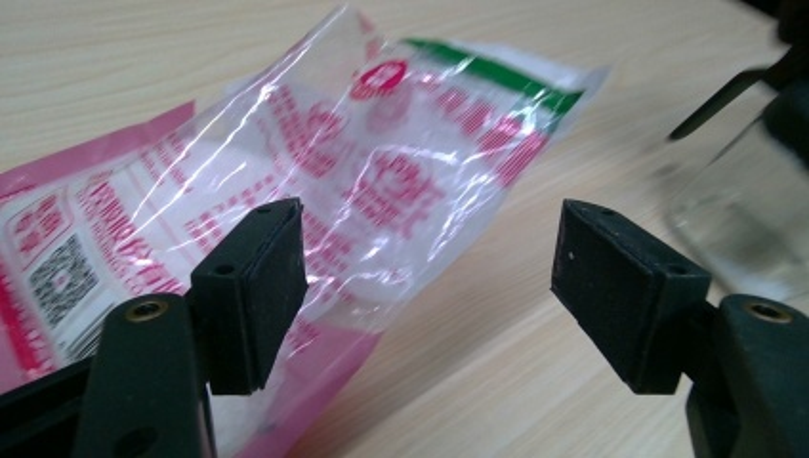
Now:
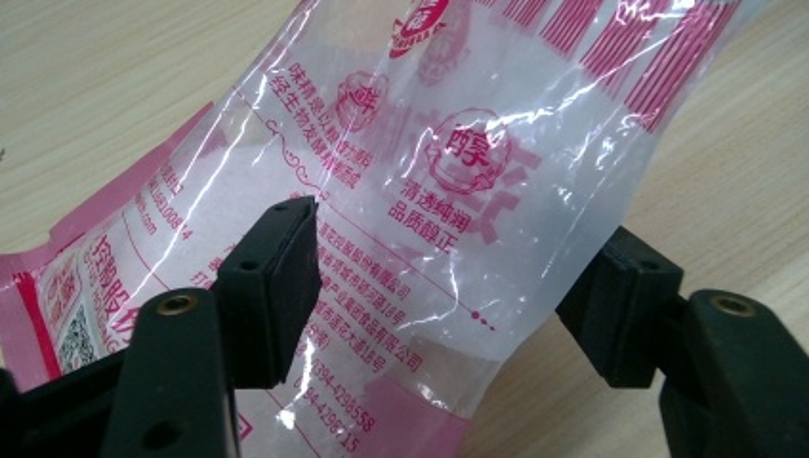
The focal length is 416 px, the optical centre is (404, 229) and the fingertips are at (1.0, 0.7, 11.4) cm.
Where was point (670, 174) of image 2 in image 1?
[509, 221]
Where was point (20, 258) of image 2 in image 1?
out of view
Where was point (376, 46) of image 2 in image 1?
[341, 85]
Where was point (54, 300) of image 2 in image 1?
[27, 232]
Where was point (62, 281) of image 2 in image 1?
[40, 216]
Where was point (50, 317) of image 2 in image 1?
[18, 247]
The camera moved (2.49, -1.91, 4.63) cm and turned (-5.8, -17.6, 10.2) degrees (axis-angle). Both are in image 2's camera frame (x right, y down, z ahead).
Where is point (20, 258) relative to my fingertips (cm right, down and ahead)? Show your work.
In image 1: out of view, so can't triangulate
Depth ≈ 15.4 cm
Right of the camera ≈ -14.4 cm
Down from the camera ≈ 1.1 cm
From the fingertips = (right, down, depth) − fingertips = (-14.4, 1.1, 15.4) − (1.0, 0.7, 11.4) = (-15.4, 0.4, 4.0) cm
If I closed now, would that point be between the fingertips? no
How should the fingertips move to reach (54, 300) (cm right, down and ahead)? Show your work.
In image 1: (27, 232)
Lens distortion: small
Without the rotation = (27, 232) rotated by (5.8, 17.6, -10.2) degrees = (215, 237)
Disparity in x = 215 − 54 = 161 px
Pixels from centre = 215 − 404 = -189 px
Depth = (focal length × move right − pixels from centre × move ahead) / disparity = (416 × 2.49 − (-189) × 4.63) / 161 = (1035.84 − (-875.07)) / 161 = 1910.91 / 161 = 11.9 cm
Right of the camera = (x − centre x) × depth / focal length = (54 − 404) × 11.9 / 416 = -10.0 cm
Down from the camera = (y − centre y) × depth / focal length = (300 − 229) × 11.9 / 416 = 2.0 cm
From the fingertips = (right, down, depth) − fingertips = (-10.0, 2.0, 11.9) − (1.0, 0.7, 11.4) = (-11.0, 1.3, 0.5) cm
If I closed now, would that point be between the fingertips? no
